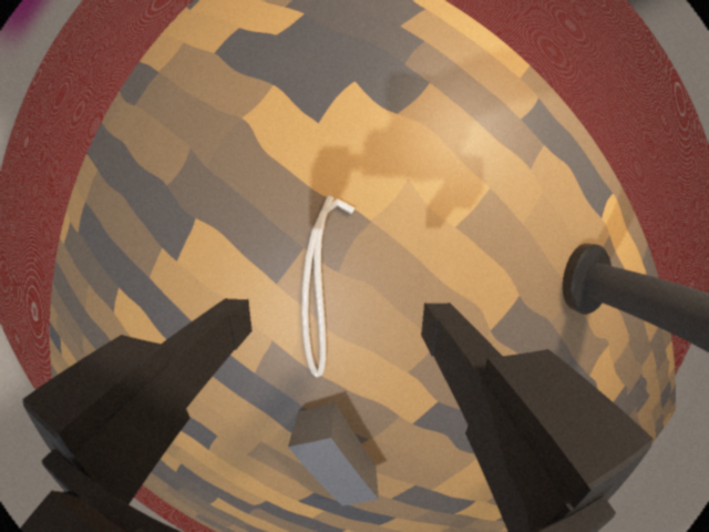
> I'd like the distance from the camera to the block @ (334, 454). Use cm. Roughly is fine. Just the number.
22
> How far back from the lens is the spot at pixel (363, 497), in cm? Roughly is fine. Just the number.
24
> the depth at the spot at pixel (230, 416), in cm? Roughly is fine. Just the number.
28
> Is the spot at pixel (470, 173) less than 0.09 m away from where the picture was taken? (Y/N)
N
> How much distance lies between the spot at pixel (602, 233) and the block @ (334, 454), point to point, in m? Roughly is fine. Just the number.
0.42
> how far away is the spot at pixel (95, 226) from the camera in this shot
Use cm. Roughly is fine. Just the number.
24
